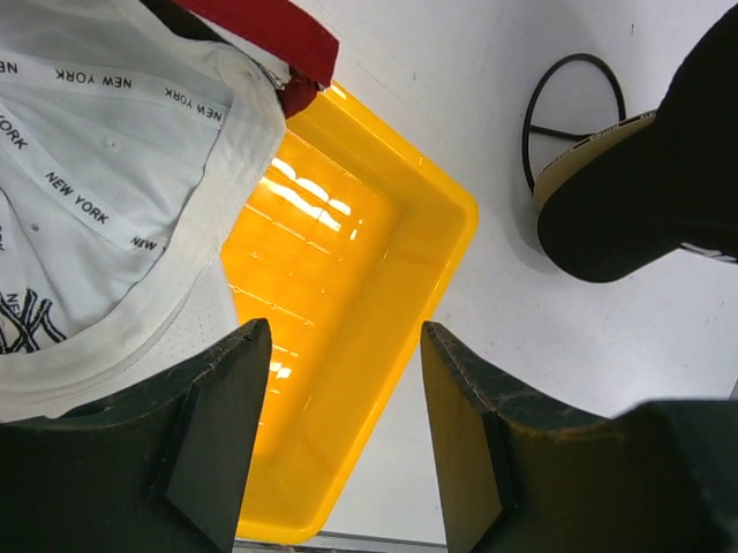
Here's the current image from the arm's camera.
Camera view: the dark red cap at pixel (271, 29) left or right of the gripper?
=> left
Relative to where the hand is now, is the yellow tray at pixel (381, 287) left or right?
=> right
Quick one: is the white cap at pixel (104, 173) leftward of the tool tip? Reply YES or NO.
=> YES
If we only count the gripper's forward direction, how far is the yellow tray at pixel (381, 287) from the fingertips?
=> ~12.1 centimetres
